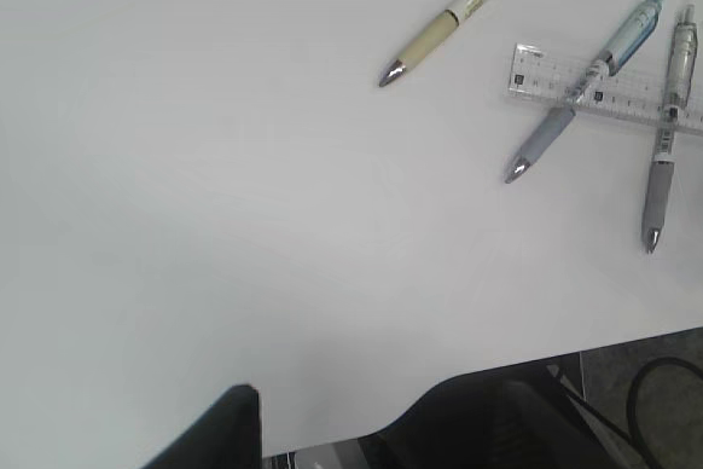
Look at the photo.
[request] Give me the fingertip distance to the pale yellow pen at (x=413, y=53). Answer in a sentence.
[reply] The fingertips are 25.7 cm from the pale yellow pen at (x=413, y=53).
[request] How far do the arm's fingertips sit from the grey-blue pen at (x=639, y=24)? Tell me briefly.
[reply] Around 33.3 cm, I'd say.
[request] Please tell me the depth of the ruler as seen from the camera. Tell me briefly.
[reply] Roughly 35.1 cm from the viewpoint.
[request] Give the lateral move that would center the gripper on the ruler. Tell me briefly.
[reply] 9.9 cm right, more or less.
[request] What is the vertical displacement of the ruler from the gripper axis in the gripper's own frame? Tell me briefly.
[reply] 5.5 cm up relative to the gripper axis.
